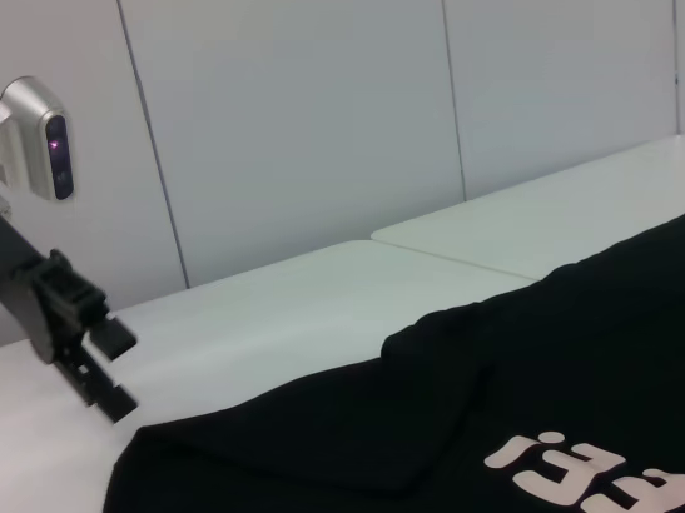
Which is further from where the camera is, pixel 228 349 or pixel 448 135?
pixel 448 135

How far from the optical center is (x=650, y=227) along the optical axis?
76.1 centimetres

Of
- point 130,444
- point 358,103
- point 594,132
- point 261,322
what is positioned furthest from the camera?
point 594,132

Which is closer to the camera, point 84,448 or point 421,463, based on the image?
point 421,463

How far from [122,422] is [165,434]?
77 millimetres

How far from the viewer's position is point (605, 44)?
109.6cm

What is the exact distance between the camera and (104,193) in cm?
83.6

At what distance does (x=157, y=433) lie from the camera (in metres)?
0.484

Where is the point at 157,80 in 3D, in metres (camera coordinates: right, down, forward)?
(-0.202, -0.192, 0.839)

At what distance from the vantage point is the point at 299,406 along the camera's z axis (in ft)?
1.628

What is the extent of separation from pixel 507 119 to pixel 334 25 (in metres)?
0.286

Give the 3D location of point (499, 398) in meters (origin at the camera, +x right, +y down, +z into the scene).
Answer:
(0.097, 0.088, 0.468)

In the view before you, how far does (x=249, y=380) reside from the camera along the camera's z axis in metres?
0.569

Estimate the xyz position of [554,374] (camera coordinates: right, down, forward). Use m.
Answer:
(0.137, 0.076, 0.487)

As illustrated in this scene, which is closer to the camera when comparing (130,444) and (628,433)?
(628,433)

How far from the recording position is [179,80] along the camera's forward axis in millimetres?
848

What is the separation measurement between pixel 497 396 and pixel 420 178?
56.6cm

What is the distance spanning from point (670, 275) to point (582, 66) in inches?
21.84

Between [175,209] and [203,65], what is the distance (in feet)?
0.539

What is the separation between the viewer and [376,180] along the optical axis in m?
0.977

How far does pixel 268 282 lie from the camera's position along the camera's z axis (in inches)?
31.81

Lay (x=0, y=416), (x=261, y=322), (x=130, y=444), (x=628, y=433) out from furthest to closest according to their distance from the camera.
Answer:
(x=261, y=322) → (x=0, y=416) → (x=130, y=444) → (x=628, y=433)

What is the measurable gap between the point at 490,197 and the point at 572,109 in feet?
0.667
